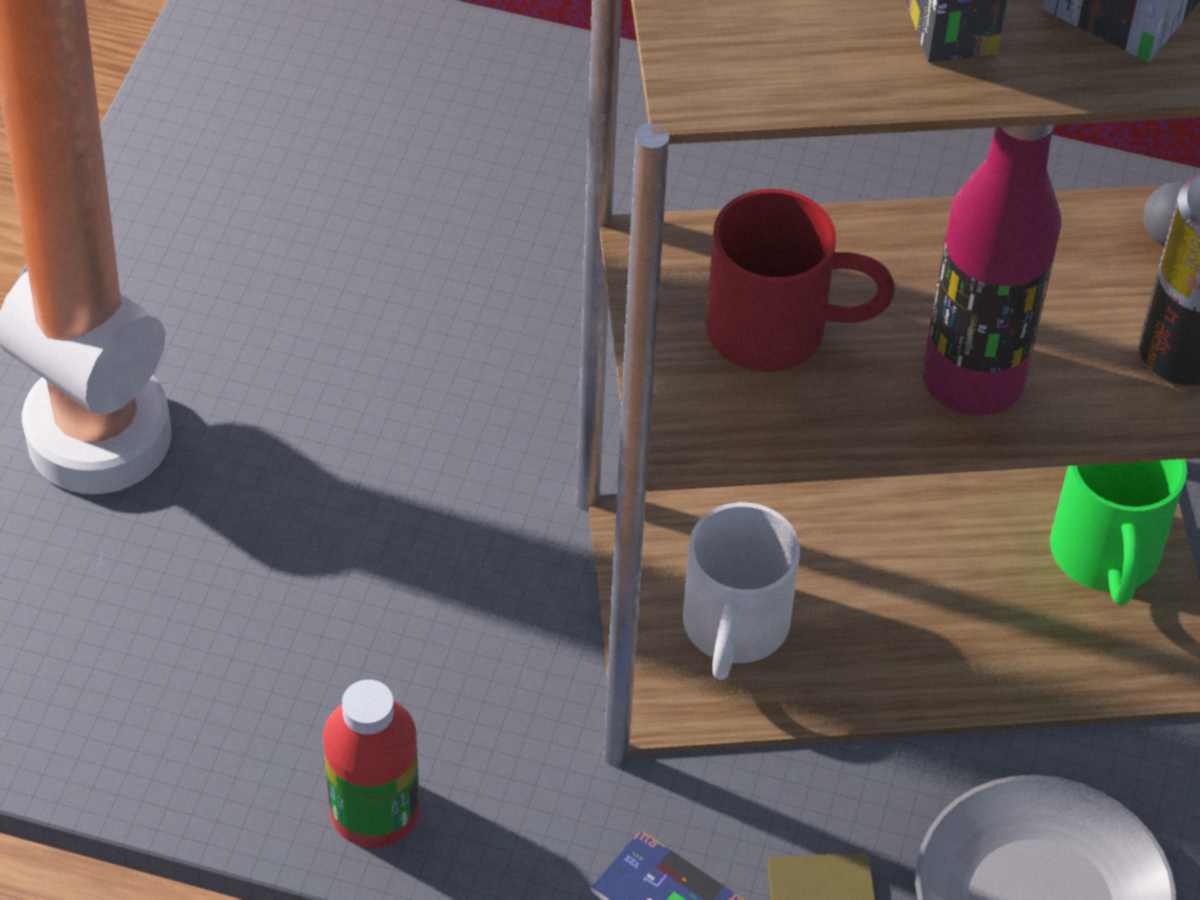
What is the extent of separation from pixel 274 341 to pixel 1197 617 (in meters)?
0.664

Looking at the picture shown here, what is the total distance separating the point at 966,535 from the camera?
1.996 meters

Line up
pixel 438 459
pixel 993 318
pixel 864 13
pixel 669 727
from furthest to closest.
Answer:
1. pixel 438 459
2. pixel 669 727
3. pixel 993 318
4. pixel 864 13

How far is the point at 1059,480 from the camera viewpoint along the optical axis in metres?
2.026

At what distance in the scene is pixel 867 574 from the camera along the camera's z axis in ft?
6.479

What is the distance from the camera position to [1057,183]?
86.57 inches

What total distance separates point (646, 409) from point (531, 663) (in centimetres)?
38.3

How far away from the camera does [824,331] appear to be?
1.730m

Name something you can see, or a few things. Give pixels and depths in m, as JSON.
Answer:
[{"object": "bottle", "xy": [994, 276], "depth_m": 1.598}]

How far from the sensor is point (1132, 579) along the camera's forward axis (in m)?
1.900

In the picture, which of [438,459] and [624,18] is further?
[624,18]

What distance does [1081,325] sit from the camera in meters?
1.737

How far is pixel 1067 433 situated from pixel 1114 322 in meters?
0.090

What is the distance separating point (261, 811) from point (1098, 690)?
1.785ft

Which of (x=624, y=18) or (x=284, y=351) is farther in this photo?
(x=624, y=18)

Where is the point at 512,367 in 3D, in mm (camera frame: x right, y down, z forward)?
(-61, -58, 2081)

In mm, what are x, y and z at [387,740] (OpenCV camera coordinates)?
(-127, 174, 1774)

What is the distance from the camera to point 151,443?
1994mm
